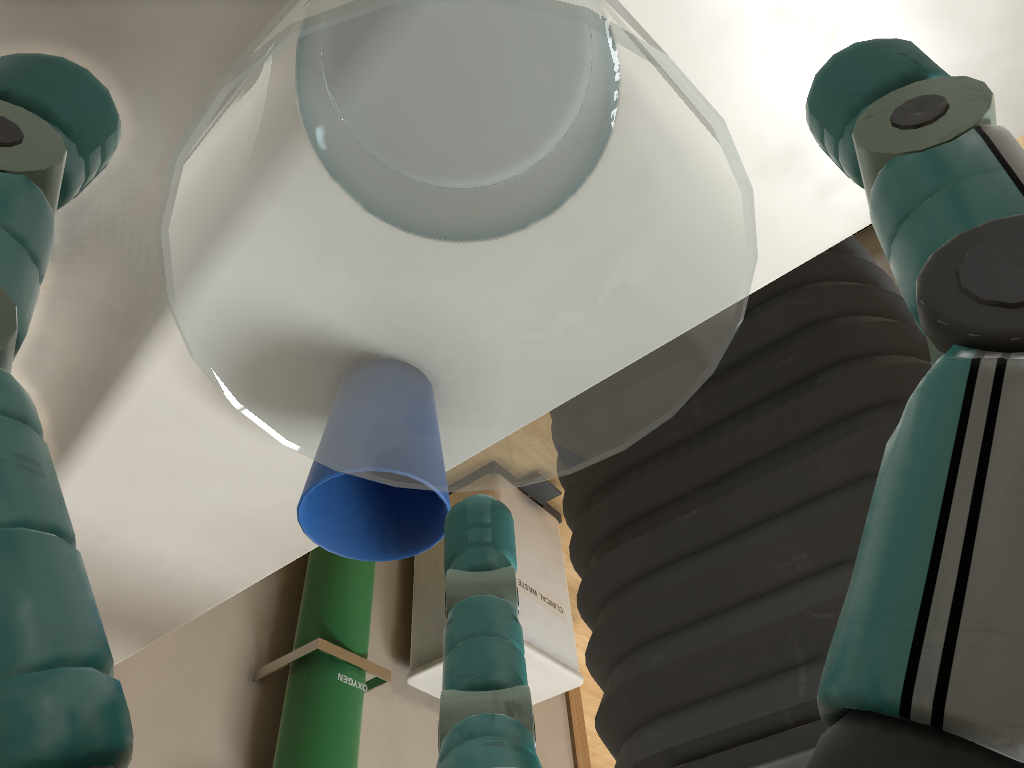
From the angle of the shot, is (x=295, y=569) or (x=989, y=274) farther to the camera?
(x=295, y=569)

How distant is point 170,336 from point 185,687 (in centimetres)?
107.1

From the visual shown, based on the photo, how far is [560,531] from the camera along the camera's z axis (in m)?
1.994

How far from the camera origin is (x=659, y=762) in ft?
1.212

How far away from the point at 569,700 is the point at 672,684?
187.7 cm

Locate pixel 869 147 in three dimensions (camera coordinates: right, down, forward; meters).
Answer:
(0.047, -0.031, 0.092)

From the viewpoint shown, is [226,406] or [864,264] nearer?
[226,406]

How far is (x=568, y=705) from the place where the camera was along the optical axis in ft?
6.853

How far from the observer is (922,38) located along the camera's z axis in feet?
0.855

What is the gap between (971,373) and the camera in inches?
2.48

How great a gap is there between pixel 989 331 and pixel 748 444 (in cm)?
40.5

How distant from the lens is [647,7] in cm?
24.7

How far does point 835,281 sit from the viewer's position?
0.515 m

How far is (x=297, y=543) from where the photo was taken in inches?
17.43

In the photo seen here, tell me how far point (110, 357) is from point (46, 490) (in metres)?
0.313

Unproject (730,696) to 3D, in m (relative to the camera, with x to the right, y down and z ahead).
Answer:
(0.117, 0.167, 0.373)

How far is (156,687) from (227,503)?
0.931 metres

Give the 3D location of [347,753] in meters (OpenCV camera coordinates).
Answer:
(-0.274, 0.615, 1.163)

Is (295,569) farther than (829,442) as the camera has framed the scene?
Yes

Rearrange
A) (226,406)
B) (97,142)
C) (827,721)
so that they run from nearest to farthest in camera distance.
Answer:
(827,721) < (97,142) < (226,406)

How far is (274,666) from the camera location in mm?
1264

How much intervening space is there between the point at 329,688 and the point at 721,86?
1.212 meters

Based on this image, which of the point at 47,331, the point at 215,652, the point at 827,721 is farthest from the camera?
the point at 215,652
